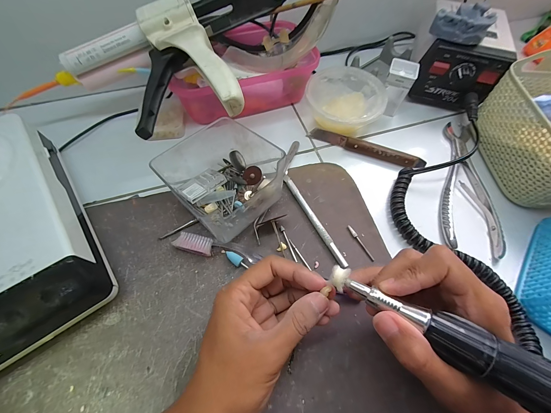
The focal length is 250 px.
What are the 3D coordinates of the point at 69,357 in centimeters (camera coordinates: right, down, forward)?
(-17.3, 12.7, 20.7)

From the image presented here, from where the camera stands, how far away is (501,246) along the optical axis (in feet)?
0.852

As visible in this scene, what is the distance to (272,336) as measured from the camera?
16.4 centimetres

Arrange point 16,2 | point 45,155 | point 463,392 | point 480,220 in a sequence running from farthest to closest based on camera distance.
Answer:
1. point 16,2
2. point 480,220
3. point 45,155
4. point 463,392

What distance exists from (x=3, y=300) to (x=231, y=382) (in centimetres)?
16.4

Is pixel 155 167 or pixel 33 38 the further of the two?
pixel 33 38

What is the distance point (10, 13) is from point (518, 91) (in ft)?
2.272

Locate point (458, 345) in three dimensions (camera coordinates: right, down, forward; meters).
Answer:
(0.104, 0.079, 0.140)

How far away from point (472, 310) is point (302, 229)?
0.155 metres

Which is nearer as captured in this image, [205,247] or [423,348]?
[423,348]

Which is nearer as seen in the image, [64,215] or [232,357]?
[232,357]

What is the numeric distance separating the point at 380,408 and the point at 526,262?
0.214 meters

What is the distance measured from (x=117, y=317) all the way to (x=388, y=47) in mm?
509

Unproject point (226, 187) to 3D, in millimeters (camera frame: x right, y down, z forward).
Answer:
(-56, -22, 277)

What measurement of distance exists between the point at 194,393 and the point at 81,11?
2.045ft

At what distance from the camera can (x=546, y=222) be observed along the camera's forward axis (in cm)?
26.9

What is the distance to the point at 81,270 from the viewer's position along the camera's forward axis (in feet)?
0.607

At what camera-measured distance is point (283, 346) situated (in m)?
0.161

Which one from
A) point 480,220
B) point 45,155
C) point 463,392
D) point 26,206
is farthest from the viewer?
point 480,220

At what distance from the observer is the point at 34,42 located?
0.400m

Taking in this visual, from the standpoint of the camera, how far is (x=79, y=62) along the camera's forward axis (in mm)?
262

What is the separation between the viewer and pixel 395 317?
0.152 m

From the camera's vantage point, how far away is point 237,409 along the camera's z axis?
0.477ft
